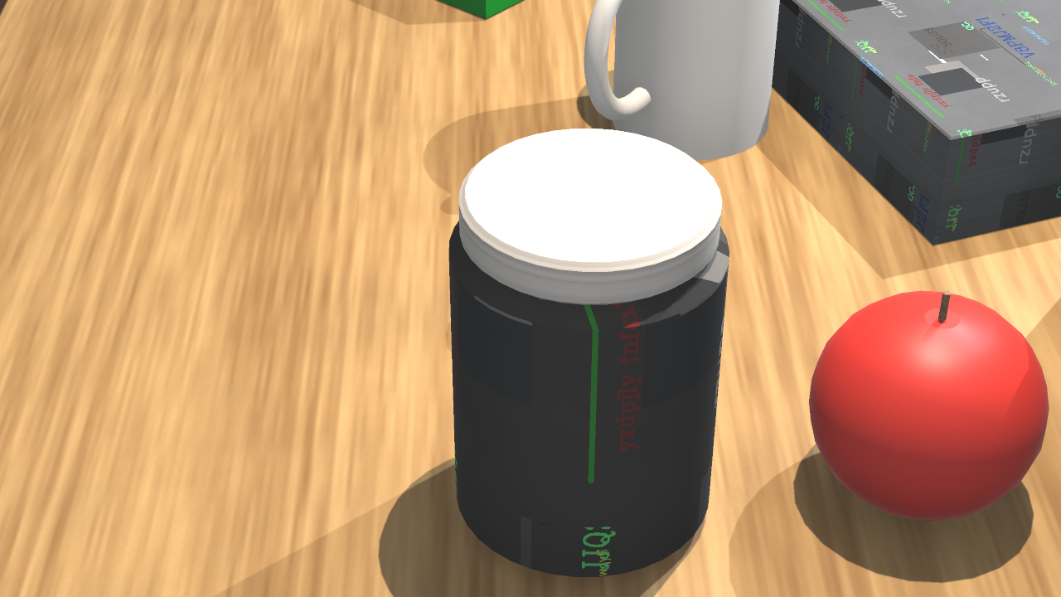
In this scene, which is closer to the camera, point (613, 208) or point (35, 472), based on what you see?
point (613, 208)

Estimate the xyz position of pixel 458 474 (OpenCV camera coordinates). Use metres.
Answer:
(-0.024, 0.058, 0.576)

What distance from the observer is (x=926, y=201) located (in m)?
0.72

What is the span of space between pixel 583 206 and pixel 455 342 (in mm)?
62

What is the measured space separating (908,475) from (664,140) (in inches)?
10.45

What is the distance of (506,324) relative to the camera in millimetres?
512

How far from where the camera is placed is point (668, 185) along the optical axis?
0.53 m

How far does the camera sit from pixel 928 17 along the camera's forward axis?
2.568 feet

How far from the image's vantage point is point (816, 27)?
783 mm

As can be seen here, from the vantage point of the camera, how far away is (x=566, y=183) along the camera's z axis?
20.85 inches

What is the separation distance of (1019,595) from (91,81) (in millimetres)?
503

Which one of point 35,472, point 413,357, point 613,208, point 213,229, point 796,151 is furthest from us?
point 796,151

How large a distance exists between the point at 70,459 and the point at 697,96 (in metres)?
0.31

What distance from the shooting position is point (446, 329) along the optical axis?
2.225 feet

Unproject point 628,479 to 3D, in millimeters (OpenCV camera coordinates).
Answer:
(30, 56, 538)

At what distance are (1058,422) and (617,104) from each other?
235 millimetres

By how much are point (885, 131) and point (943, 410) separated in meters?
0.23

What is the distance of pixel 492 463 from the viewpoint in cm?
54.8

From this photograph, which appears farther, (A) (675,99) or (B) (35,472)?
(A) (675,99)

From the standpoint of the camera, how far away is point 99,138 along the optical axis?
796 millimetres

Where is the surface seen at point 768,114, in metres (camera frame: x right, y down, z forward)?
(0.109, -0.084, 0.800)

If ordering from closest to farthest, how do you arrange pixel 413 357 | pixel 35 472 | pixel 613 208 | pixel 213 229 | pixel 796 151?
1. pixel 613 208
2. pixel 35 472
3. pixel 413 357
4. pixel 213 229
5. pixel 796 151
